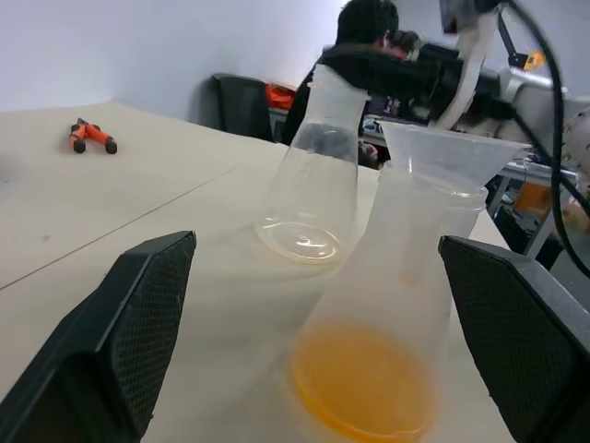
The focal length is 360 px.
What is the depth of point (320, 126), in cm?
27.7
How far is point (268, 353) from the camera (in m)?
0.20
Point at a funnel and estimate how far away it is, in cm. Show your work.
Position in the image: (476, 159)
Edges: (387, 145), (506, 165)
Size in the image = √((506 − 387)² + (165 − 145)²) = 121 px
Actual size ≈ 4.6 cm
Distance from the camera = focal length × actual size ÷ size in the image = 360 × 4.6 ÷ 121 = 13.7 cm
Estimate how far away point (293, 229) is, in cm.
34.6
